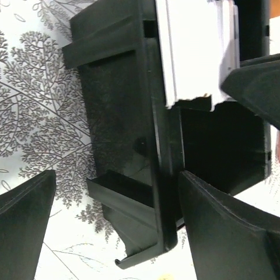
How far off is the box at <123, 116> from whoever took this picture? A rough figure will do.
5 inches
